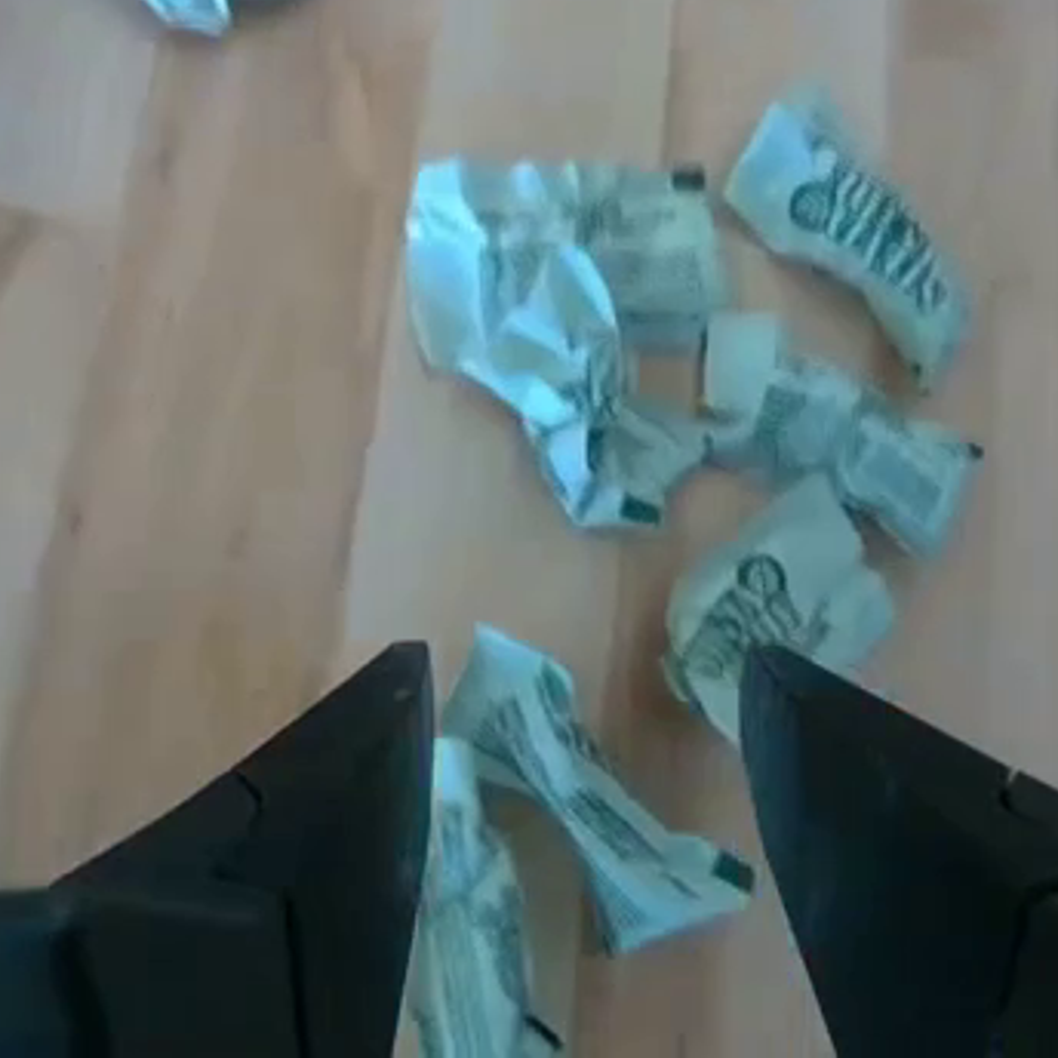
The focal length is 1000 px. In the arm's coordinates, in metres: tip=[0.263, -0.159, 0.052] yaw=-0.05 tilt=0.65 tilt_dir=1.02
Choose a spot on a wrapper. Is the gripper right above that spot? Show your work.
Wrapper: at (555, 798)
Spot straight below the gripper: (477, 698)
Offset right in the image ≈ 0.011 m
Offset up in the image ≈ -0.013 m
Image right, in the arm's axes = (cos(yaw), sin(yaw)) = (cos(-0.05), sin(-0.05)) = (0.999, -0.050)
Image up, in the arm's axes = (-sin(yaw), cos(yaw)) = (0.050, 0.999)
Move = offset right × image right + offset up × image up = 0.011 × (0.999, -0.050) + (-0.013) × (0.050, 0.999) = (0.010, -0.014) m
Goal = tip + move = (0.263, -0.159) + (0.010, -0.014) = (0.273, -0.173) m
Length of the move = √(0.010² + (-0.014)²) = 0.017 m
Lined up (within 0.02 m)? 0.017 < 0.02, so yes
